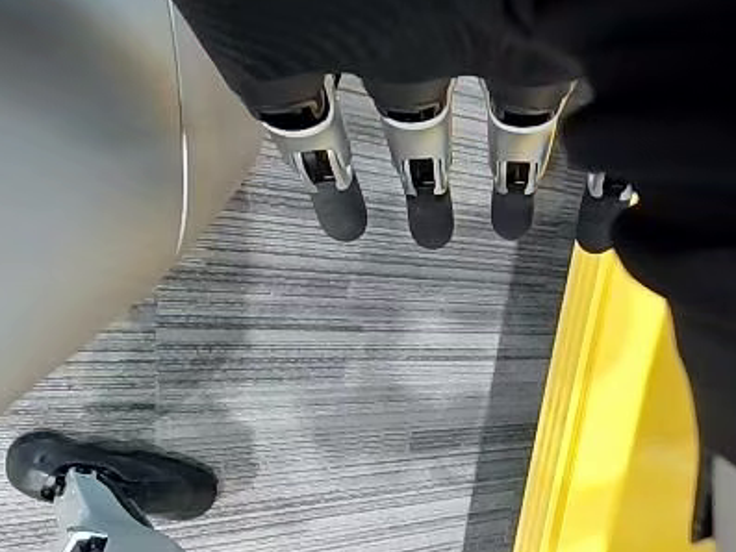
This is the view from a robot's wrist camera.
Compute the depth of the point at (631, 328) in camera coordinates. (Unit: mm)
548mm.
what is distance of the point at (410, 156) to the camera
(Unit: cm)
16.1cm.
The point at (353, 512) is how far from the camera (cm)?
69.6cm.
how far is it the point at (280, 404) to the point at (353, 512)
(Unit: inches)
6.8in.
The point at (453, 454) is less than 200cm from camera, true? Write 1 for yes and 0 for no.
1
